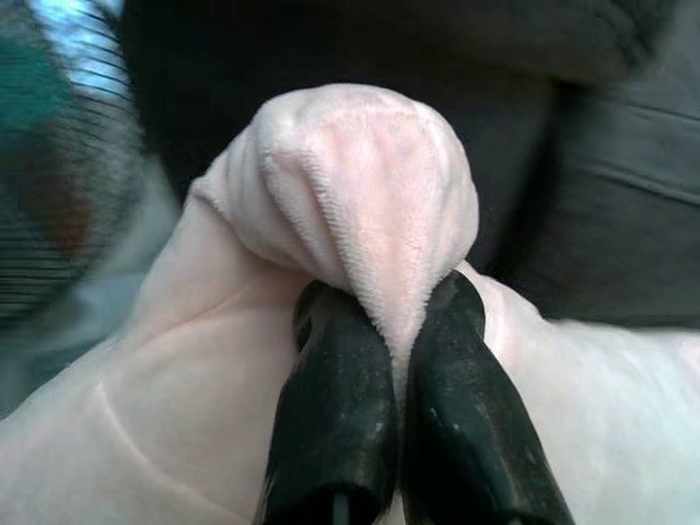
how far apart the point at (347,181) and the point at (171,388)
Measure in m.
0.075m

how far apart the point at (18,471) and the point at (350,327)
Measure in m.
0.111m

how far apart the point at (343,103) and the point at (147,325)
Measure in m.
0.081m

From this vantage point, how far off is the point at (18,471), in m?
It's 0.116m away.

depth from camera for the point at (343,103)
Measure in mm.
About 78mm from the camera.

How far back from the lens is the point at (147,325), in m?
I'd estimate 0.118m.

